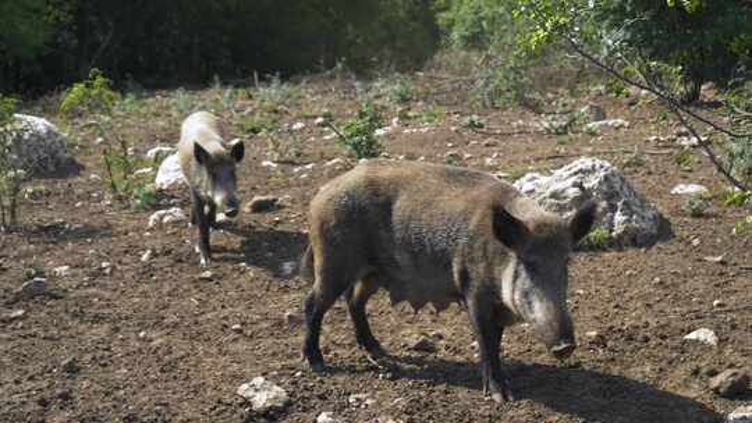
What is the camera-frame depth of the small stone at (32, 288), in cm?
774.6
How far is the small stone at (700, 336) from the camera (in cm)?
621.9
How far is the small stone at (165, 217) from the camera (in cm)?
1000.8
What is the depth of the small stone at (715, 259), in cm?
742.6
